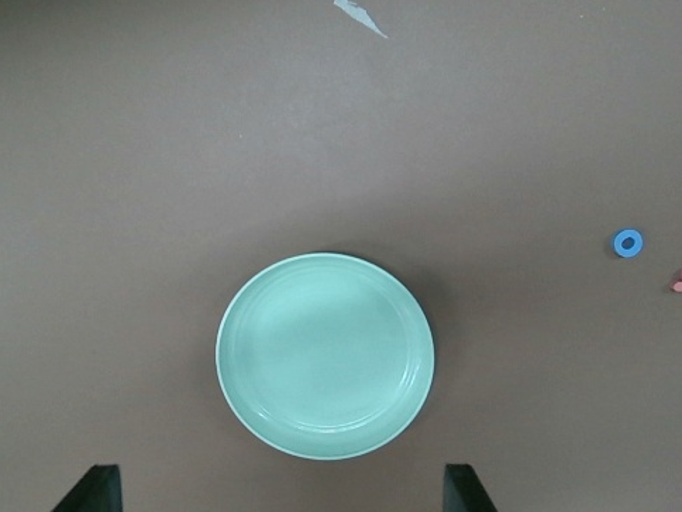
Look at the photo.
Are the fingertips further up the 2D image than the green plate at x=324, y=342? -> No.
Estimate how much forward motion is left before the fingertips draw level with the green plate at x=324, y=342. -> 13.4 inches.
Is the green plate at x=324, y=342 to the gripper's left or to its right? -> Right.
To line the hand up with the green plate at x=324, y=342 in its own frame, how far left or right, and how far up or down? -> Right 0.6 inches / down 1.4 inches.
